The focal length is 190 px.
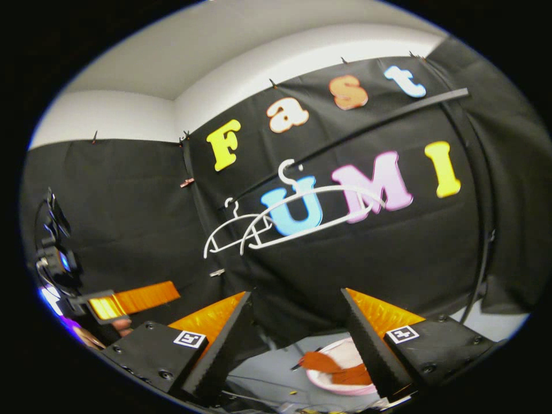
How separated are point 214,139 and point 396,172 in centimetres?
109.1

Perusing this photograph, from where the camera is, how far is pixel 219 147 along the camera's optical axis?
1.087m

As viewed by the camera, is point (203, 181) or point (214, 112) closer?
point (203, 181)

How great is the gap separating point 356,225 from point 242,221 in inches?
25.10

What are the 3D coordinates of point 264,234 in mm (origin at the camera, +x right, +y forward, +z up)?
(-69, 1046, -177)

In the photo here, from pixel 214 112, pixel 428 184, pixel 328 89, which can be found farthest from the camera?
pixel 214 112

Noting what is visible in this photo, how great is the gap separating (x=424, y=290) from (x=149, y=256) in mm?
1617

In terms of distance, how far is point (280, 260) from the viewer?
40.51 inches

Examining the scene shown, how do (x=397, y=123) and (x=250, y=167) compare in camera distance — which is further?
(x=250, y=167)

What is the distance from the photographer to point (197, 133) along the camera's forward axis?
1.160m

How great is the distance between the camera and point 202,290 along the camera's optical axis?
100.3 cm

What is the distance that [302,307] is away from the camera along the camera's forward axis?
1.081m

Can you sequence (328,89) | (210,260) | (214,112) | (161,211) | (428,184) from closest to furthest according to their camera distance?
(428,184) → (328,89) → (161,211) → (210,260) → (214,112)

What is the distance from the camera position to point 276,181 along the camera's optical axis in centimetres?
97.5

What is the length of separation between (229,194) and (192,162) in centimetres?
43.4

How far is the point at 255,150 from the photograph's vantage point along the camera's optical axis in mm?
1002

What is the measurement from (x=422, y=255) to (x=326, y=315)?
77.4cm

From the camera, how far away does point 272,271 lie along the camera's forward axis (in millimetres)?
1084

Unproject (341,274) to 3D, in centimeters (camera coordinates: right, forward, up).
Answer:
(35.2, 90.2, -42.1)

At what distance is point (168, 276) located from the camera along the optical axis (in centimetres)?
88.1

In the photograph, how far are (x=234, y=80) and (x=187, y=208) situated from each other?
4.763 feet

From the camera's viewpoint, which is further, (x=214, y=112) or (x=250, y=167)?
(x=214, y=112)

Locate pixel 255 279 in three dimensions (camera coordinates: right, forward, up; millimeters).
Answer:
(-140, 1107, -528)
